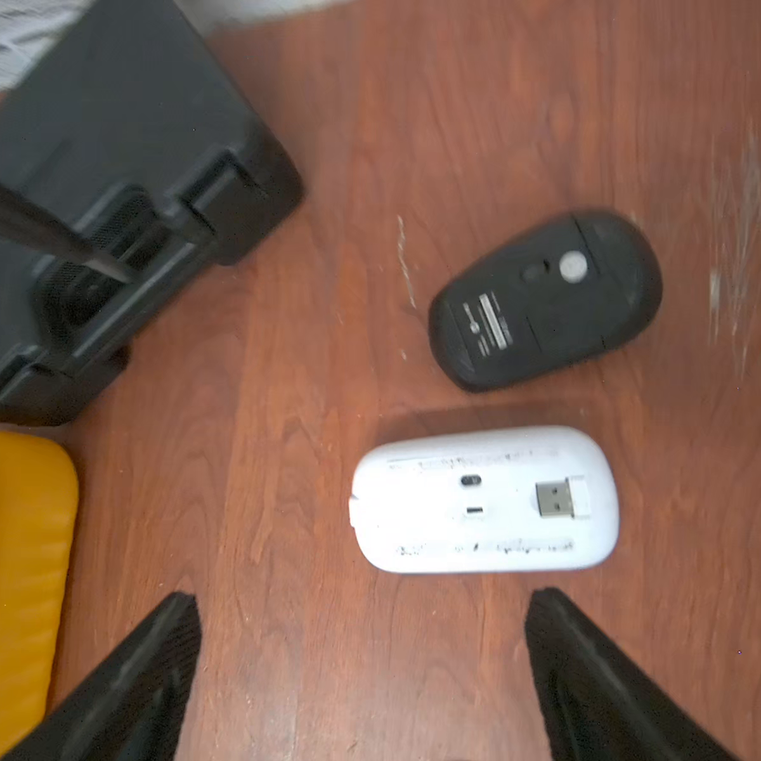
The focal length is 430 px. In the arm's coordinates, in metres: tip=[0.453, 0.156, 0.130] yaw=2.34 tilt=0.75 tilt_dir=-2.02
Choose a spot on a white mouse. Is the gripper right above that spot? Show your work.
White mouse: at (494, 500)
Spot straight below the gripper: (436, 551)
Error right in the picture ≈ 0.025 m
Error up in the picture ≈ 0.022 m
Picture right, in the arm's axes = (cos(yaw), sin(yaw)) = (cos(2.34), sin(2.34)) = (-0.696, 0.718)
Picture up, in the arm's axes = (-sin(yaw), cos(yaw)) = (-0.718, -0.696)
Move = error right * picture right + error up * picture up = 0.025 * (-0.696, 0.718) + 0.022 * (-0.718, -0.696) = (-0.033, 0.003) m
New position = tip + move = (0.453, 0.156) + (-0.033, 0.003) = (0.420, 0.159) m
Distance to move = sqrt((-0.033)^2 + 0.003^2) = 0.033 m
Lined up (within 0.02 m)? 0.033 >= 0.02, so no
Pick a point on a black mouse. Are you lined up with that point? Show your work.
Black mouse: at (561, 294)
Spot straight below the gripper: (436, 551)
Error right in the picture ≈ 0.059 m
Error up in the picture ≈ 0.104 m
Picture right, in the arm's axes = (cos(yaw), sin(yaw)) = (cos(2.34), sin(2.34)) = (-0.696, 0.718)
Picture up, in the arm's axes = (-sin(yaw), cos(yaw)) = (-0.718, -0.696)
Move = error right * picture right + error up * picture up = 0.059 * (-0.696, 0.718) + 0.104 * (-0.718, -0.696) = (-0.116, -0.030) m
New position = tip + move = (0.453, 0.156) + (-0.116, -0.030) = (0.337, 0.126) m
Distance to move = sqrt((-0.116)^2 + (-0.030)^2) = 0.120 m
Lined up (within 0.02 m)? 0.120 >= 0.02, so no
